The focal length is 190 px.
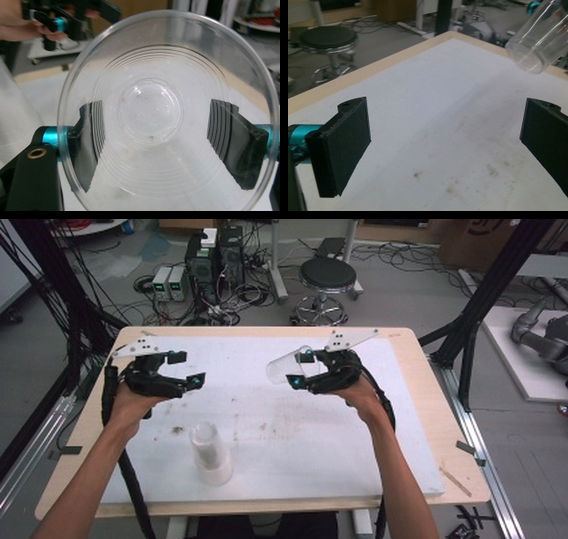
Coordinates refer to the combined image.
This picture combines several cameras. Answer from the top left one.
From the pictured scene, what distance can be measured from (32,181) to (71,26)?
0.686 ft

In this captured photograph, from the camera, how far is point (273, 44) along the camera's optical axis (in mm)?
2170

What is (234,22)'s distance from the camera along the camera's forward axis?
2511 mm

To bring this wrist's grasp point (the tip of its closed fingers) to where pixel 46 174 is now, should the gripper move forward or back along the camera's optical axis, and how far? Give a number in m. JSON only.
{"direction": "back", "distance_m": 0.056}

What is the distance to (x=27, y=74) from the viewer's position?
1.796 ft

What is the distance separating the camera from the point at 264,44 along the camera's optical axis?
2177mm

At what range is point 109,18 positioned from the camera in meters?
0.29

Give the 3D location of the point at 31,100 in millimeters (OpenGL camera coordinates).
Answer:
(-254, 11, -440)

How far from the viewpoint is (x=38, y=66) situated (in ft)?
6.31

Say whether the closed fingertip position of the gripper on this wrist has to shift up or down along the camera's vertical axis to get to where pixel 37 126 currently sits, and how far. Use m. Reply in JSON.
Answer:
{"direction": "down", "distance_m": 0.023}

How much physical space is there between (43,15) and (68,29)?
32 mm

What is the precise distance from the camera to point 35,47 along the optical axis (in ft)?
7.06

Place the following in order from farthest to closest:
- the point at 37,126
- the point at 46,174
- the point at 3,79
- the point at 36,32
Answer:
the point at 36,32
the point at 37,126
the point at 3,79
the point at 46,174

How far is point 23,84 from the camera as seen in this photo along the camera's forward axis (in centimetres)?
49.4

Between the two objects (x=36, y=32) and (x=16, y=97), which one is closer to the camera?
(x=16, y=97)

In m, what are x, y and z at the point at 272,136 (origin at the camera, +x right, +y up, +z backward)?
(0.054, -0.013, -0.077)

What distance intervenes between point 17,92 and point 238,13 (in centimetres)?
294.9

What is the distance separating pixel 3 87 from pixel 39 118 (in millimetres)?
70

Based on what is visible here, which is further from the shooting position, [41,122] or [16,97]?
[41,122]

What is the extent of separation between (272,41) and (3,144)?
274.4 centimetres

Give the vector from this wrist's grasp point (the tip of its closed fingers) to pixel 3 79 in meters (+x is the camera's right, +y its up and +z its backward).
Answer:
(-0.159, 0.035, -0.094)

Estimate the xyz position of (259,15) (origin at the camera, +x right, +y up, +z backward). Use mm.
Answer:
(1451, 1091, -2322)

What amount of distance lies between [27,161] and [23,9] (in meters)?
0.22

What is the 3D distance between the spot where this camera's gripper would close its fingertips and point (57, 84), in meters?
0.44

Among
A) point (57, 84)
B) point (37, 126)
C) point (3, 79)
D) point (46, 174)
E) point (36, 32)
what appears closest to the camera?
point (46, 174)

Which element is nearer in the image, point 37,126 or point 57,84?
point 37,126

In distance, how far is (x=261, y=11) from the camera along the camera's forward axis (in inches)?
92.97
